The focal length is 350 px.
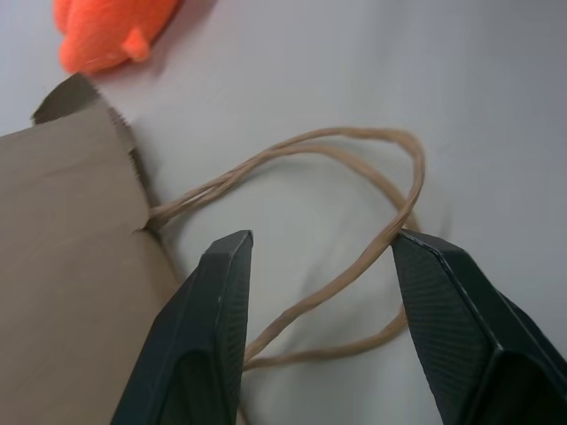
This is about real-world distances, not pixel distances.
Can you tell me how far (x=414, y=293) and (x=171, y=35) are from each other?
234 millimetres

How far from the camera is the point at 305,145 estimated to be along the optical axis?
0.499 feet

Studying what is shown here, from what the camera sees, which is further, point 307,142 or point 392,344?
point 307,142

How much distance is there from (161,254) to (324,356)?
74mm

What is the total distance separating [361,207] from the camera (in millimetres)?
133

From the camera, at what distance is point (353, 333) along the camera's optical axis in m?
0.116

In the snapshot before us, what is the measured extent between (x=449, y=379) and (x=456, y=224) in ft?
0.214

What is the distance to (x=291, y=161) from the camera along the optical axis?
15.2 cm

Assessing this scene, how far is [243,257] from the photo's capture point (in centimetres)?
8.9

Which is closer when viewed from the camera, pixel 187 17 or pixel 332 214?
pixel 332 214

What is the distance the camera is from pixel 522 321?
6.1cm

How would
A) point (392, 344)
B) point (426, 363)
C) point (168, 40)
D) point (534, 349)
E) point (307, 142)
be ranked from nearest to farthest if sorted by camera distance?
point (534, 349) → point (426, 363) → point (392, 344) → point (307, 142) → point (168, 40)

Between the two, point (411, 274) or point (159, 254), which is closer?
point (411, 274)

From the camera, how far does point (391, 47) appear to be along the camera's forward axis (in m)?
0.170

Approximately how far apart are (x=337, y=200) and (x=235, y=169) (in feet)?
0.162

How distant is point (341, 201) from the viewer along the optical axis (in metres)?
0.137

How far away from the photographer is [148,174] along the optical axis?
0.186m

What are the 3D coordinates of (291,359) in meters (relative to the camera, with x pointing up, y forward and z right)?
(-0.050, 0.119, 0.003)

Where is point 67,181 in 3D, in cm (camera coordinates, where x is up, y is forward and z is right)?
(1.4, 15.1, -9.4)

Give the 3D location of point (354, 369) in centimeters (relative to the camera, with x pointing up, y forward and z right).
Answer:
(-5.0, 11.2, 2.3)

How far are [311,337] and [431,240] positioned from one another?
57 mm

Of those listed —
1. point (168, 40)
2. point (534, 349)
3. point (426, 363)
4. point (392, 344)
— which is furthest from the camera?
point (168, 40)

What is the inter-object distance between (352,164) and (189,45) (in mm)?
155
